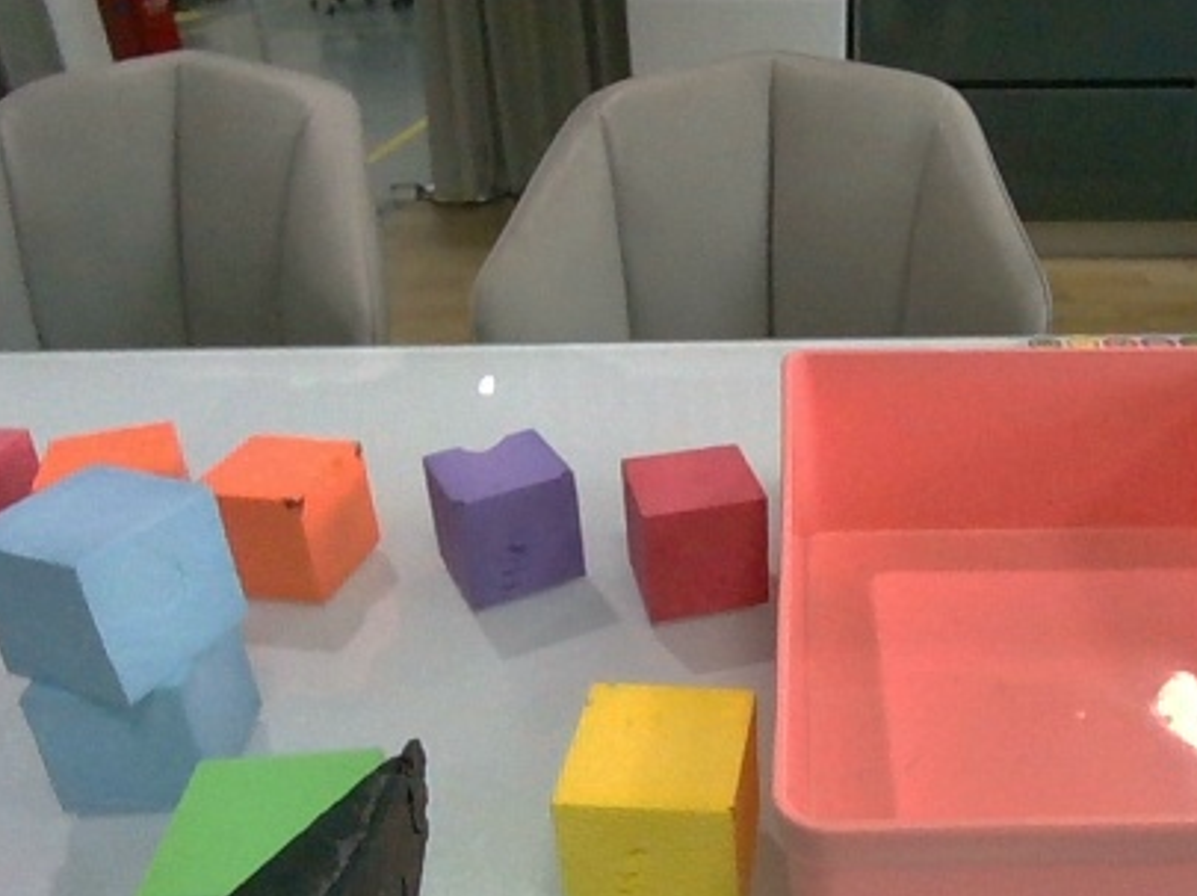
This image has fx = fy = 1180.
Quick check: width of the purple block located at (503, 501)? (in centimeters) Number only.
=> 7.0
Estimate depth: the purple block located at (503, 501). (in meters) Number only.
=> 0.559
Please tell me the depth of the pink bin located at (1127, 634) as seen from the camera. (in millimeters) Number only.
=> 552
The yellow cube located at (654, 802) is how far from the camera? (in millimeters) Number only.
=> 376
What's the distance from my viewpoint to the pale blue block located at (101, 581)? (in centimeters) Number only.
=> 40.2
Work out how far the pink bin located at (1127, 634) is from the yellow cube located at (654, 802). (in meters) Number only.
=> 0.272
